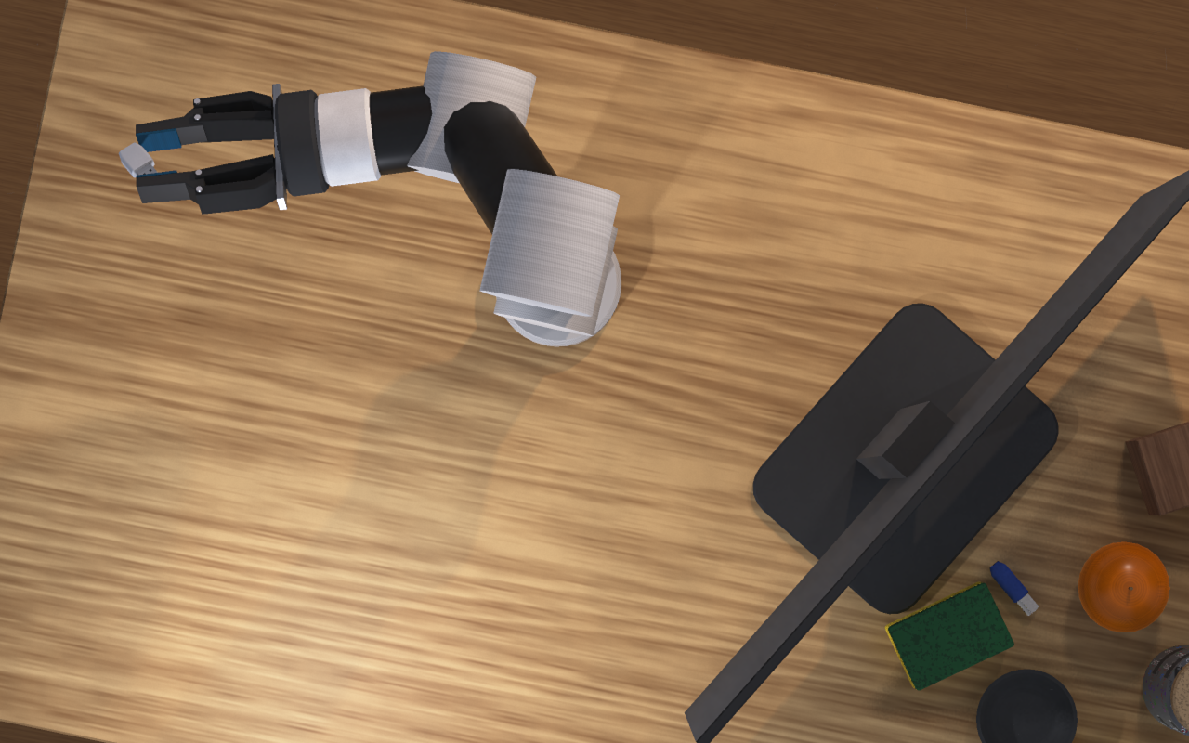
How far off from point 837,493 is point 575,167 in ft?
1.134

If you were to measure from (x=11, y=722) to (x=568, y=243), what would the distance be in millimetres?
796

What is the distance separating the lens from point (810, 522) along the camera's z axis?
9.877ft

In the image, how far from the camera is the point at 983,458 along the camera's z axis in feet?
9.882

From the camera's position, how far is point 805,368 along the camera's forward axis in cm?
302.5

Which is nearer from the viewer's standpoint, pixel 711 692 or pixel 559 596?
pixel 711 692

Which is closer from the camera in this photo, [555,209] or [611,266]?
[555,209]

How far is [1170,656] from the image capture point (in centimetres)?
295.4

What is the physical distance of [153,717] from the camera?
301.6cm

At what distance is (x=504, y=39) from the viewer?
9.953 feet

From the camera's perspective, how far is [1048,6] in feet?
12.972

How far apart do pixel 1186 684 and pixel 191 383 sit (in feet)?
2.775

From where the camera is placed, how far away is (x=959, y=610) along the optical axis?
297.9 cm

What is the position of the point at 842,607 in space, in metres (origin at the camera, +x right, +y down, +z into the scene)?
(0.204, 0.195, 3.018)

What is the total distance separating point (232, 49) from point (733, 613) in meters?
0.624

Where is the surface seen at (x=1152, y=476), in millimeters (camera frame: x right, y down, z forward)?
(451, 85, 2958)

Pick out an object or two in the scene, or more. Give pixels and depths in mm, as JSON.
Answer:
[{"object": "plug", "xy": [1012, 587], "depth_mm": 3006}, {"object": "monitor", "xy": [915, 449], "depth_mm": 2742}]

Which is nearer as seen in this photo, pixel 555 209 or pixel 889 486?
pixel 555 209
